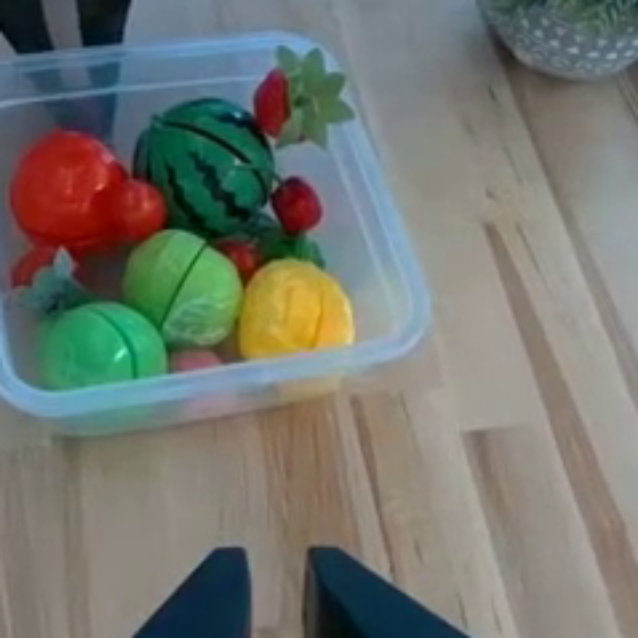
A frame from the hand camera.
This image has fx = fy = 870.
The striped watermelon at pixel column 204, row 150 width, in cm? 5.2 cm
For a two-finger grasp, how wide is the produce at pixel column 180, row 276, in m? 0.054 m
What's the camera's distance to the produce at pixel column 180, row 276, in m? 0.372 m
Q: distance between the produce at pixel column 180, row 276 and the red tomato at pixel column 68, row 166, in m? 0.082 m
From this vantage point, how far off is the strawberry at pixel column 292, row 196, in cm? 40.1 cm
